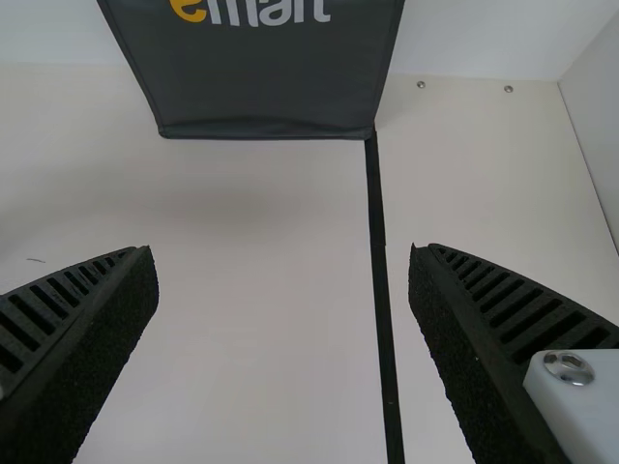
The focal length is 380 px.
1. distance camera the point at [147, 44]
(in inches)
roughly 15.5in
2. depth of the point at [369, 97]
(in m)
roughly 0.469m
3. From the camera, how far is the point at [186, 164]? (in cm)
roughly 50.8cm
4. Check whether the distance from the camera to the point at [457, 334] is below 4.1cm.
no
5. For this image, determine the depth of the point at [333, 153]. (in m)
roughly 0.527m
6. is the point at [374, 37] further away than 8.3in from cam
yes
